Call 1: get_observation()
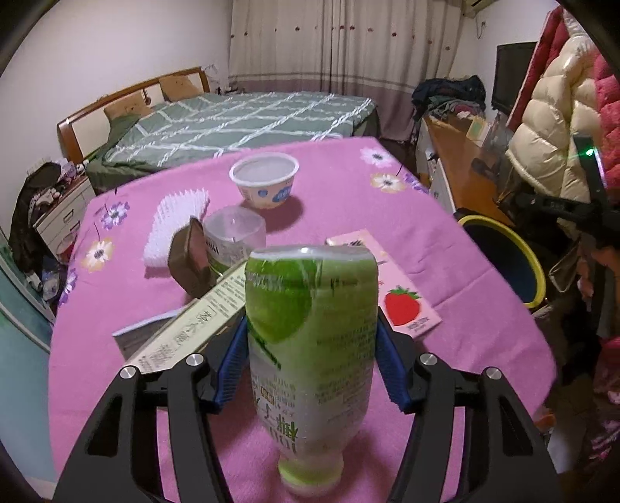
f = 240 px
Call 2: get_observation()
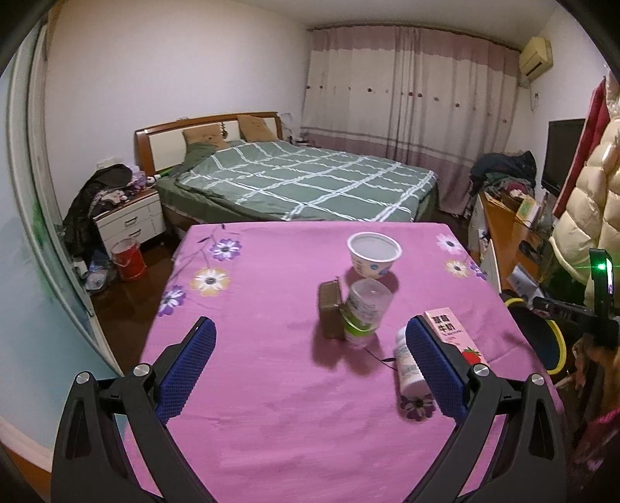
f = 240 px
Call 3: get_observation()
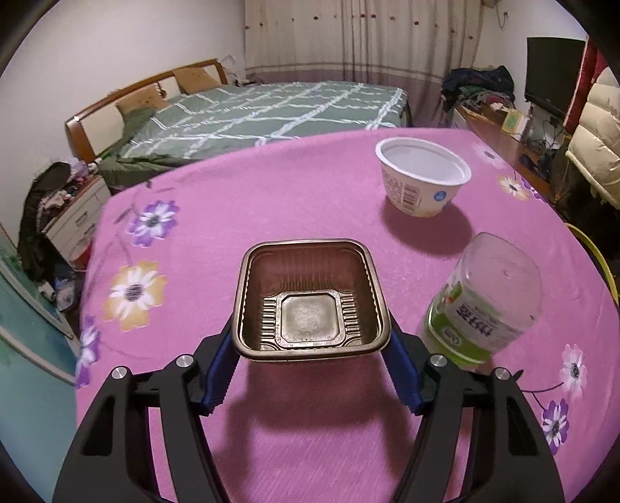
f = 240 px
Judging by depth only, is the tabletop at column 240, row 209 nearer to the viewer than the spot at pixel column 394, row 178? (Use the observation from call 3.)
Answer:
no
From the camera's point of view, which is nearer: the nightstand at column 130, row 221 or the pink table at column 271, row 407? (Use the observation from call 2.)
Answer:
the pink table
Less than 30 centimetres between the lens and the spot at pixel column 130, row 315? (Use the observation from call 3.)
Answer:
yes
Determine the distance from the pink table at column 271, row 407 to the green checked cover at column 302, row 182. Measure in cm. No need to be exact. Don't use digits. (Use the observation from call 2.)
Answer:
one hundred forty centimetres
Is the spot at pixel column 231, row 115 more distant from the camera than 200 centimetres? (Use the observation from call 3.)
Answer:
no
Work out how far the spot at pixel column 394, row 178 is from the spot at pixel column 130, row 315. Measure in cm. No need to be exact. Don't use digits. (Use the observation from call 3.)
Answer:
twenty-four centimetres
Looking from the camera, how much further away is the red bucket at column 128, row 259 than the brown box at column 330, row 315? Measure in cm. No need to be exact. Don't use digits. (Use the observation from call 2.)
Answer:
one hundred eight centimetres
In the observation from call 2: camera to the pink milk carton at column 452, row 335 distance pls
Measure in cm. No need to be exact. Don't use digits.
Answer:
twenty-five centimetres
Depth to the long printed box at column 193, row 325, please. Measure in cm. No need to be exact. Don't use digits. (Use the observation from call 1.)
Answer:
twelve centimetres
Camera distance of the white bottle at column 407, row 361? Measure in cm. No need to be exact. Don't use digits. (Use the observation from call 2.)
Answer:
twenty-three centimetres
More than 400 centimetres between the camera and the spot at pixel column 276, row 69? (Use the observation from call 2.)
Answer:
no
